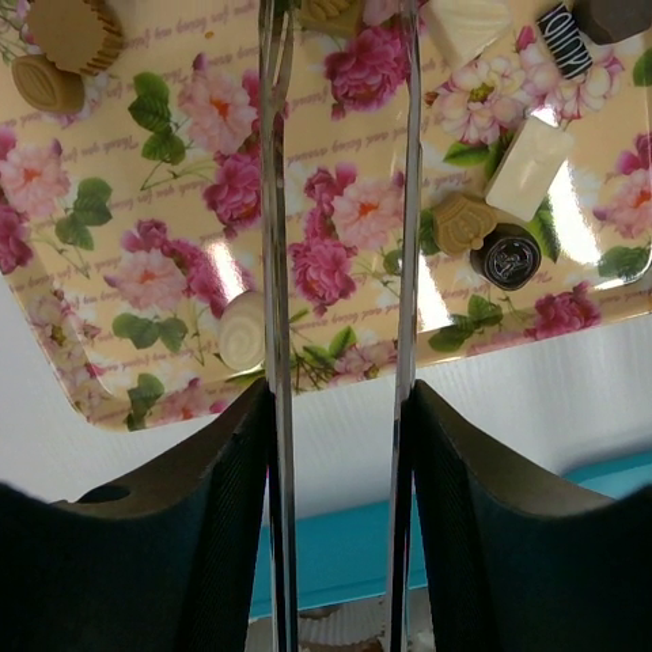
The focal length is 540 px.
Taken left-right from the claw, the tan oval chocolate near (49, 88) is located one hundred thirteen millimetres left.
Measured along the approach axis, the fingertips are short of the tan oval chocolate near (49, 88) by one hundred twenty-three millimetres.
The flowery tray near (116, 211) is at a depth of two hundred thirty-seven millimetres.
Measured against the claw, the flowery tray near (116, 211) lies left.
